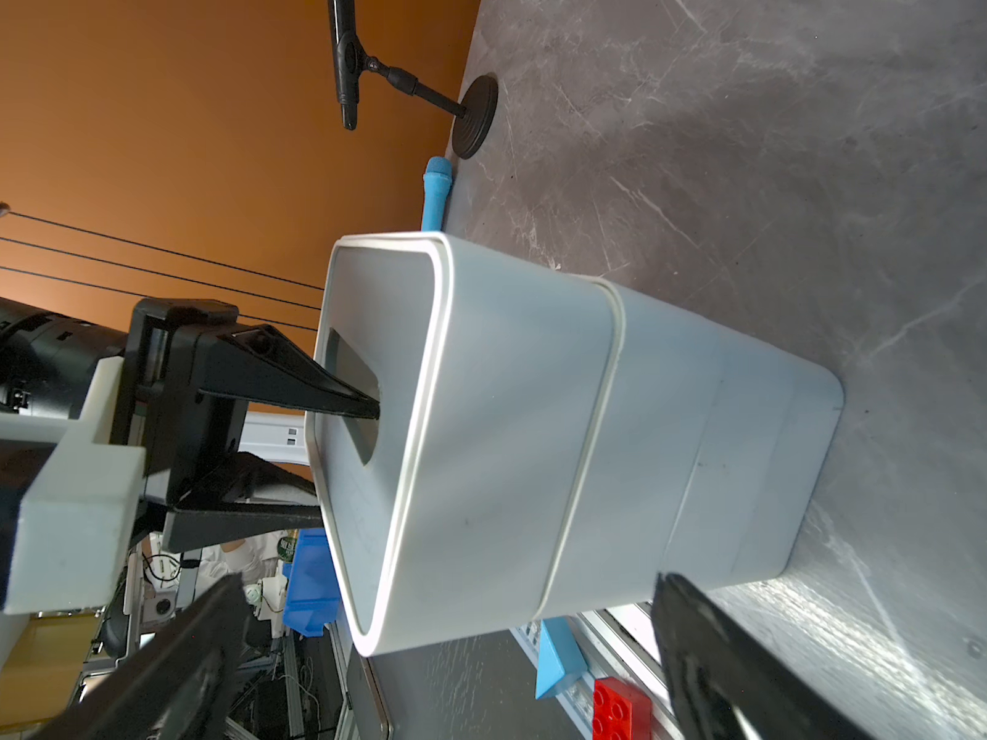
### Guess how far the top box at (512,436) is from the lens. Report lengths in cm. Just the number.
12.2

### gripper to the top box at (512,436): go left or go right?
right

